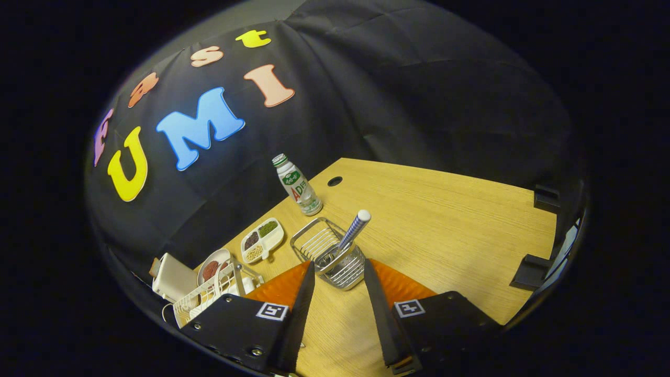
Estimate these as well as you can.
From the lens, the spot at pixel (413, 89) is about 19.9 inches away.
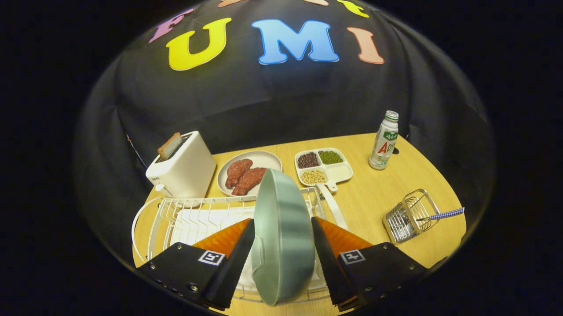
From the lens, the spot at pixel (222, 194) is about 14.8 inches away.
